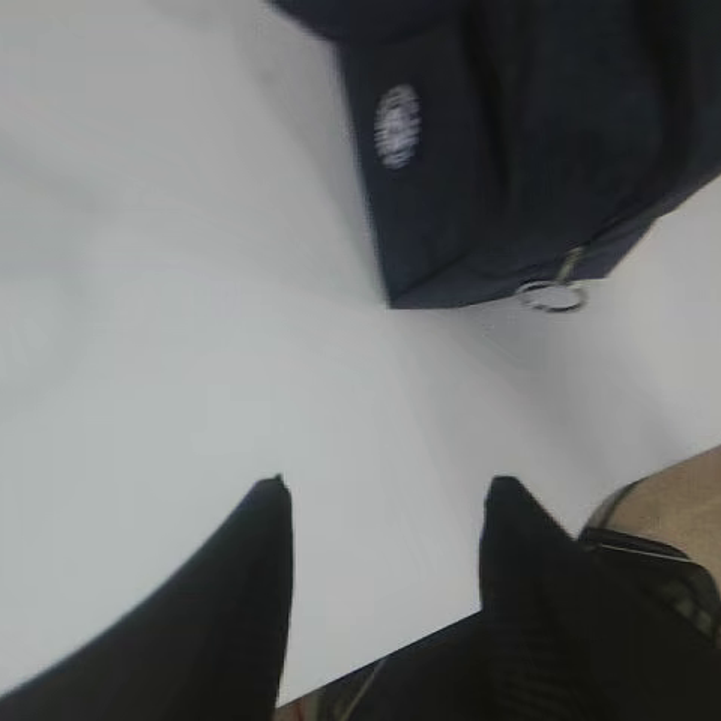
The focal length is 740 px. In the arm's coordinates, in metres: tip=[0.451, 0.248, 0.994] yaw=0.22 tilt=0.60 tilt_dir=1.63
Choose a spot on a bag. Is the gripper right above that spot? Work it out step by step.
Bag: pixel (570, 120)
Spot straight below the gripper: (324, 521)
Offset right in the image ≈ 0.071 m
Offset up in the image ≈ 0.132 m
Image right, in the arm's axes = (cos(yaw), sin(yaw)) = (cos(0.22), sin(0.22)) = (0.976, 0.218)
Image up, in the arm's axes = (-sin(yaw), cos(yaw)) = (-0.218, 0.976)
Move = offset right × image right + offset up × image up = 0.071 × (0.976, 0.218) + 0.132 × (-0.218, 0.976) = (0.041, 0.144) m
Goal = tip + move = (0.451, 0.248) + (0.041, 0.144) = (0.492, 0.392) m
Distance to move = √(0.041² + 0.144²) = 0.150 m
Lined up (within 0.02 m)? 0.150 ≥ 0.02, so no
